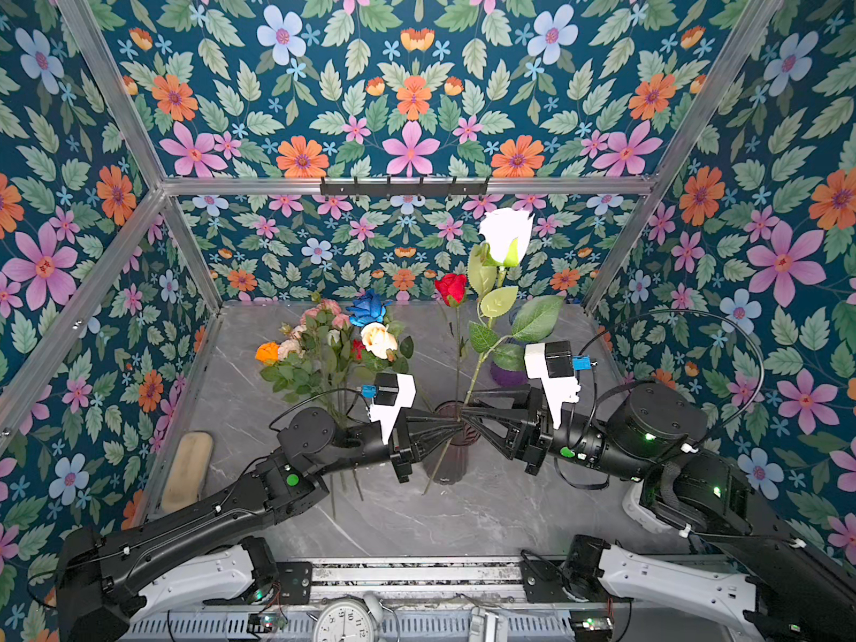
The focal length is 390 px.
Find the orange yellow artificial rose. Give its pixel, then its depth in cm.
(268, 352), 105.0 cm
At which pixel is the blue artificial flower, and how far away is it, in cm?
(370, 308), 61.1 cm
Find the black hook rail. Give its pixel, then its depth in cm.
(446, 188), 93.8 cm
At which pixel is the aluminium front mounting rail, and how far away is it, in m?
(405, 572), 0.772 m
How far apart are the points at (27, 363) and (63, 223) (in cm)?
25.7
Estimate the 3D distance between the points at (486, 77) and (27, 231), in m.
0.863
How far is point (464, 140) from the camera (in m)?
0.876
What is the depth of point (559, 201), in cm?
99.7
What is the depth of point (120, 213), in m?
0.835
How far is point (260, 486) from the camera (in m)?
0.500
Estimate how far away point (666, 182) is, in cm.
92.6
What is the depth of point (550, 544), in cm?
80.0
